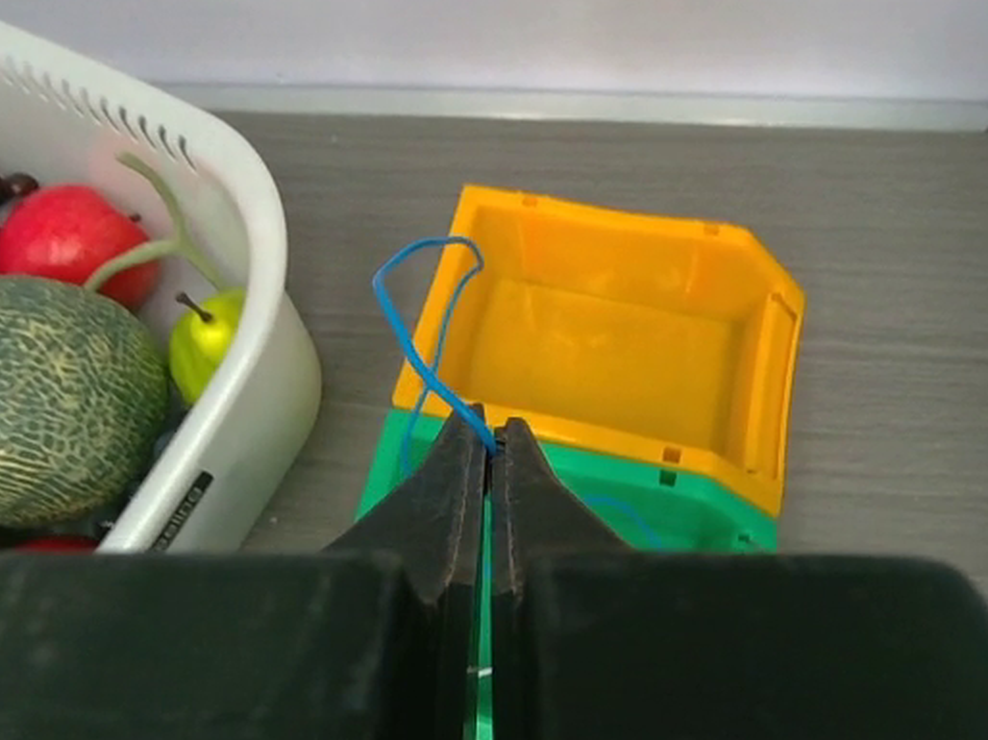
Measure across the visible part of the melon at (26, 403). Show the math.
Physical size ≈ 11.1 cm
Edge pixels: (26, 277), (26, 527)
Size in pixels = 527 − 277 = 250 px
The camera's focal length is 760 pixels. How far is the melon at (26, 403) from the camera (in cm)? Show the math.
Depth = focal length × physical size ÷ size in pixels = 760 × 11.1 ÷ 250 = 33.7 cm
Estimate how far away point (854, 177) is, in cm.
45.2
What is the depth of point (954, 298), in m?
0.42
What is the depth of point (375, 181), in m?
0.47
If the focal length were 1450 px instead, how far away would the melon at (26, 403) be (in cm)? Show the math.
Depth = focal length × physical size ÷ size in pixels = 1450 × 11.1 ÷ 250 = 64.4 cm
